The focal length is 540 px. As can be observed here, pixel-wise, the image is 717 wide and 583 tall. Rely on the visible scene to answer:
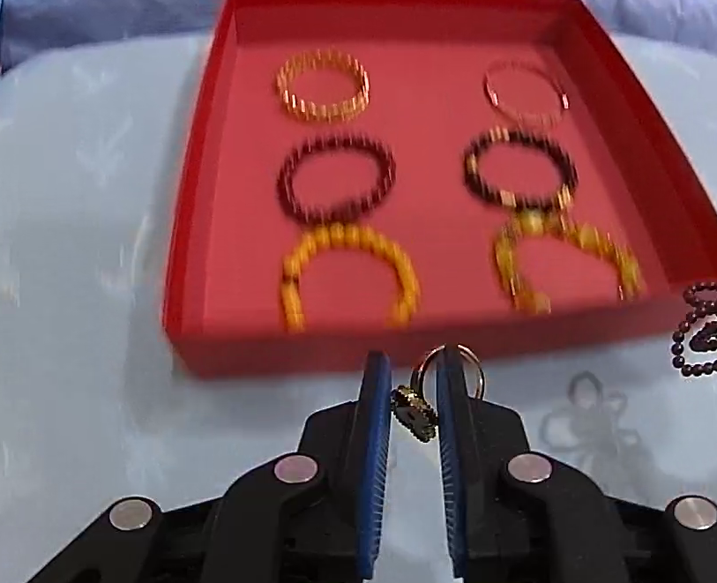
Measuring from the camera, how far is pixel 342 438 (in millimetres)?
95

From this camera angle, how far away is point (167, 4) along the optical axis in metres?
0.361

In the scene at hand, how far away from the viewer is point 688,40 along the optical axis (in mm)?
388

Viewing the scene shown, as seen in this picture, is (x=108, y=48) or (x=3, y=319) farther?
(x=108, y=48)

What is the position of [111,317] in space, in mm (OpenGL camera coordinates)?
(-114, -15, -233)

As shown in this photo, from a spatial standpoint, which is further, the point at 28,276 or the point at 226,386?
the point at 28,276

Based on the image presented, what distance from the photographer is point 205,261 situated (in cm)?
24.7

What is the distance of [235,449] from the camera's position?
20.7 cm

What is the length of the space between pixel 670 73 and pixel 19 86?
49.4 cm

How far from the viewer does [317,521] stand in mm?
77

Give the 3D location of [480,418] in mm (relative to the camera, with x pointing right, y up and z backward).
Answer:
(21, -23, -95)

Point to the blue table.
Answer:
(59,401)

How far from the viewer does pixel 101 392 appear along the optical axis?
8.47 inches

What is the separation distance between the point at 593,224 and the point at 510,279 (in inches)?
2.53

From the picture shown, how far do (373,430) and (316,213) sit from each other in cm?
17.8

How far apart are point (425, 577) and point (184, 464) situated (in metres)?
0.102

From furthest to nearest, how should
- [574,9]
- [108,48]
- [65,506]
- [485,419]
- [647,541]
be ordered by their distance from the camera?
[108,48] > [574,9] > [65,506] > [485,419] > [647,541]

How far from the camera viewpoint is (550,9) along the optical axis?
0.321m
